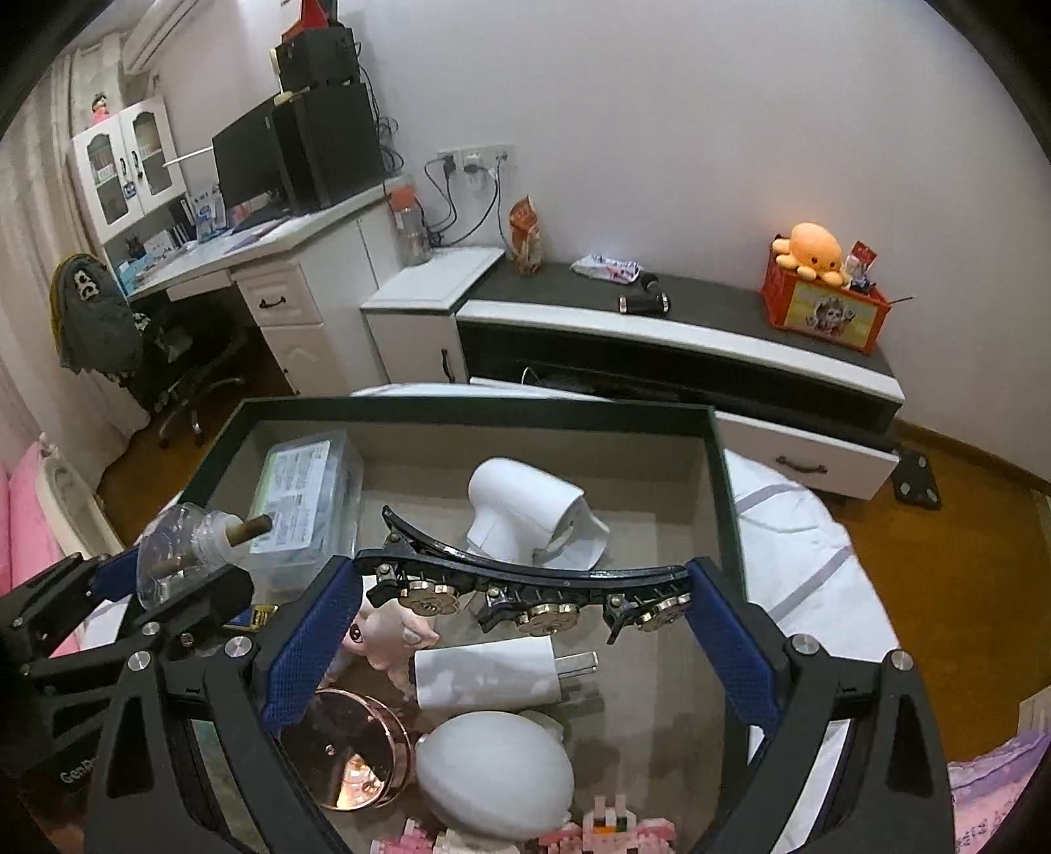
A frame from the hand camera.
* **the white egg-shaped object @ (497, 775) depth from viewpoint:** 7.8 cm
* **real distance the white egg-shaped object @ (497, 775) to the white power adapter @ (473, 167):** 128.1 cm
